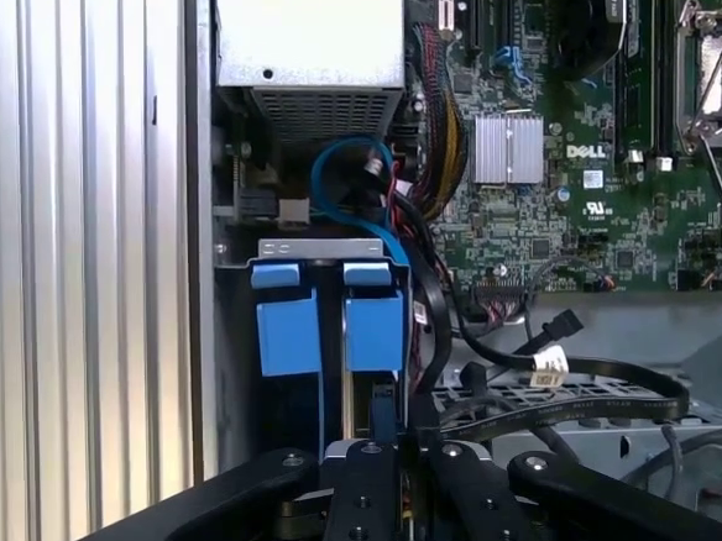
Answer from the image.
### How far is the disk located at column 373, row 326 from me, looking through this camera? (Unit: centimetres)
17.6 cm

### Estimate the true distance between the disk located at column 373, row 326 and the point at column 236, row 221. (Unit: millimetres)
66 mm

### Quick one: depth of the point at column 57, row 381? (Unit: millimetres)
318 mm

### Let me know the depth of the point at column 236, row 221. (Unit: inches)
7.3 in

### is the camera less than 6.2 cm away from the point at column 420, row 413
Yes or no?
no

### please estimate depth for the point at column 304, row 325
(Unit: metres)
0.174 m

